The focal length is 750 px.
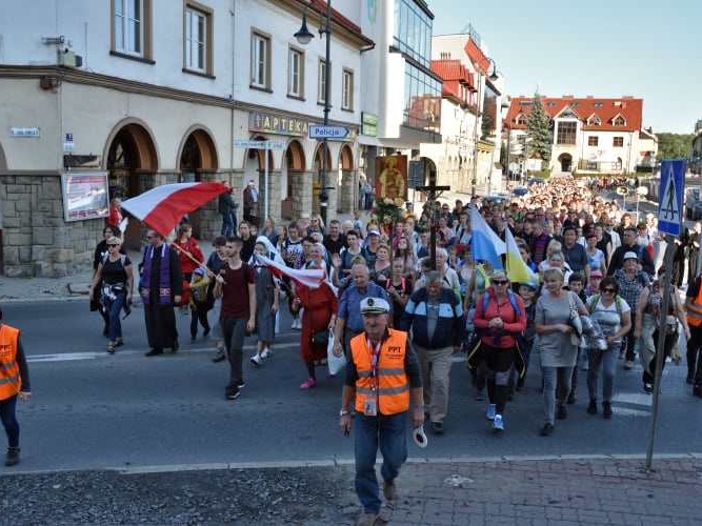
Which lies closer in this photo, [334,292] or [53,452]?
[53,452]

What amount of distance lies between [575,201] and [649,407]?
752 inches

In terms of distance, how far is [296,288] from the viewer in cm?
962

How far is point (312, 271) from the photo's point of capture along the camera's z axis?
868 centimetres

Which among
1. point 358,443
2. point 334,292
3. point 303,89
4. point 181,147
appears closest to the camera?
point 358,443

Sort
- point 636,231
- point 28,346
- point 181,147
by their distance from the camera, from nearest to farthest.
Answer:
1. point 28,346
2. point 636,231
3. point 181,147

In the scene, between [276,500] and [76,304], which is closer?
[276,500]

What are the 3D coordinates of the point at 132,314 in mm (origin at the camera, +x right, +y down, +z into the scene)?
(-3823, 892, 13182)

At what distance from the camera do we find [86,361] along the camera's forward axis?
386 inches

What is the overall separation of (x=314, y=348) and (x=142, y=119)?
12087 millimetres

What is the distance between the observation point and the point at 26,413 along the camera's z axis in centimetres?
773

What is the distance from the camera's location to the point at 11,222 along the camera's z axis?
15.9 meters

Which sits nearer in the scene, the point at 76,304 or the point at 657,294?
the point at 657,294

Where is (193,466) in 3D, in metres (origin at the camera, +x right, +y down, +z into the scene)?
(-1.32, 1.71, 6.31)

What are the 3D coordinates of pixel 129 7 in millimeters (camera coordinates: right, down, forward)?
(-5289, -6111, 18065)

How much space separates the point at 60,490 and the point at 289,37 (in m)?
23.1

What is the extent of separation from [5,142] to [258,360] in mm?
9171

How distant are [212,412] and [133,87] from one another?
12.3 meters

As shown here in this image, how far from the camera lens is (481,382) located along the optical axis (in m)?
8.48

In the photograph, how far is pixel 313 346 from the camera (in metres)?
8.70

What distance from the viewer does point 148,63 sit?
18794mm

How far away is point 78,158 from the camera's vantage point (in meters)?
16.3

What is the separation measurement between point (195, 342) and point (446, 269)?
4.07 m
